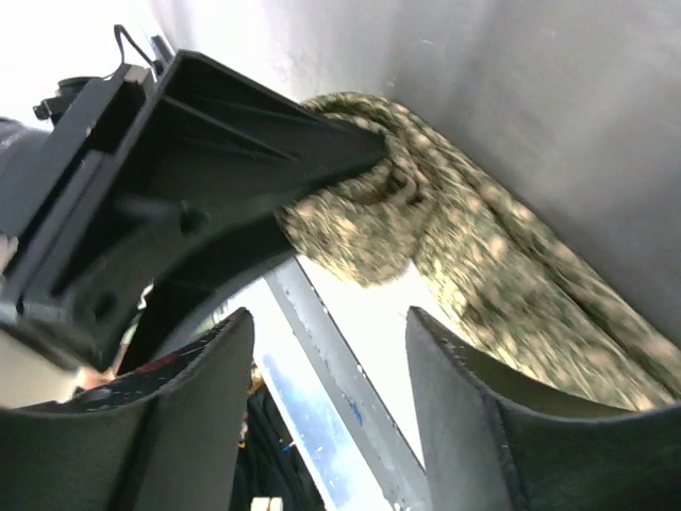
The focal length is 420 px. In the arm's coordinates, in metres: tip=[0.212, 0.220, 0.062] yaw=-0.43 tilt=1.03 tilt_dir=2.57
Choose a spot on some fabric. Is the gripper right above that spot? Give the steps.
Fabric: at (530, 303)
Going straight down, the gripper lands at: (432, 267)
Gap right in the image ≈ 0.041 m
Gap up in the image ≈ 0.019 m (measured in the arm's xy plane; from this camera angle, the point appears below the landing spot)
Image right, in the arm's axes = (cos(yaw), sin(yaw)) = (cos(-0.43), sin(-0.43)) = (0.909, -0.417)
Image up, in the arm's axes = (-sin(yaw), cos(yaw)) = (0.417, 0.909)
Move = gap right * image right + gap up * image up = 0.041 * (0.909, -0.417) + 0.019 * (0.417, 0.909) = (0.045, 0.000) m
Goal = tip + move = (0.212, 0.220) + (0.045, 0.000) = (0.257, 0.220) m
Length of the move = sqrt(0.045^2 + 0.000^2) = 0.045 m
Lined up (within 0.02 m)? 0.045 >= 0.02, so no
